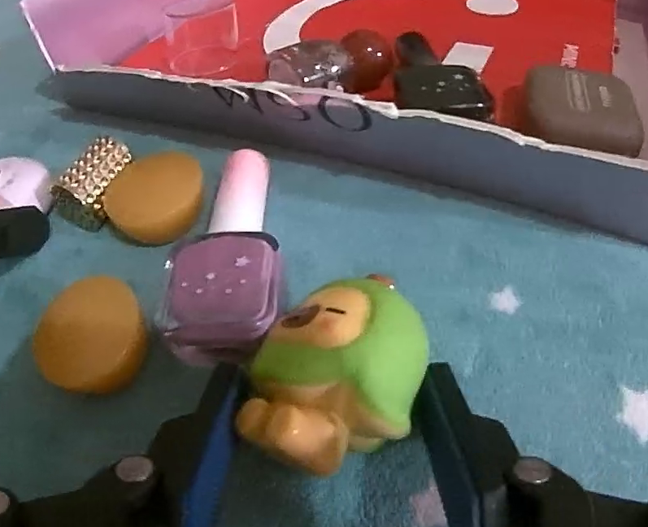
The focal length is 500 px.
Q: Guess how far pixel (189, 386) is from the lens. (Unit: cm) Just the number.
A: 14
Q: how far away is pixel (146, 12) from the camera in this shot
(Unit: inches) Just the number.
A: 11
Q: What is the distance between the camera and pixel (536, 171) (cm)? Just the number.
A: 14
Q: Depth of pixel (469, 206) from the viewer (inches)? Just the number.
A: 7
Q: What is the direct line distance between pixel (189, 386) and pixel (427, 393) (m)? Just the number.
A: 0.07
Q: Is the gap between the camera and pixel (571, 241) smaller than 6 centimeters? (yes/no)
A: No
